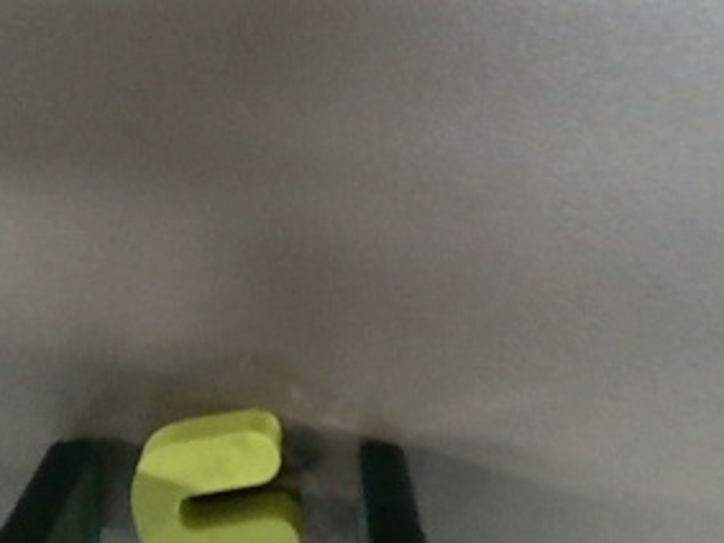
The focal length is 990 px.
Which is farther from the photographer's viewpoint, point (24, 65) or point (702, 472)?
point (702, 472)

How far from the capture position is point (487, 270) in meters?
0.150

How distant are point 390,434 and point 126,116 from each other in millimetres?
63

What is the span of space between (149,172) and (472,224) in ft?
0.158

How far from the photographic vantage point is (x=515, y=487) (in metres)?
0.162

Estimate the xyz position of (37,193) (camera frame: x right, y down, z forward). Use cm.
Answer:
(-4.8, -1.2, 14.4)

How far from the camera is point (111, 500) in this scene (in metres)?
0.160

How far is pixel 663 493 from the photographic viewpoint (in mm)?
163

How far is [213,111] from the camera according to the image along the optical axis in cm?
14.1

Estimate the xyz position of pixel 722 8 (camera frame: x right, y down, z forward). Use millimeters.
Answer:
(51, -37, 139)

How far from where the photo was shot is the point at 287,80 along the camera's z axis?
140 millimetres

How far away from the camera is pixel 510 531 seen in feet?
0.539

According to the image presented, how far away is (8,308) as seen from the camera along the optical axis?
149mm

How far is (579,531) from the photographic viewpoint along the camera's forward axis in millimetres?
165

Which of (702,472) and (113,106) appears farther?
(702,472)

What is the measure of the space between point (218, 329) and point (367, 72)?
4.5cm

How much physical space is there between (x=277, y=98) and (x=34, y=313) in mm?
50

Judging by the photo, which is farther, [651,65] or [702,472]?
[702,472]

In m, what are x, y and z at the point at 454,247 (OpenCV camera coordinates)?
(0.013, -0.004, 0.149)
